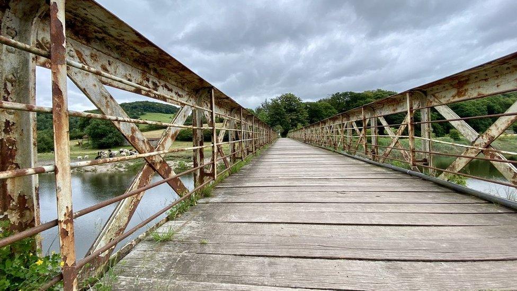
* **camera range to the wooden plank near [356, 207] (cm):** 239
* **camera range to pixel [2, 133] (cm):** 170
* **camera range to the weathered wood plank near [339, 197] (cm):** 258
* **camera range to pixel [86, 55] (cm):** 194
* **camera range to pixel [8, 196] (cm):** 171
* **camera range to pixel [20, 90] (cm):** 173
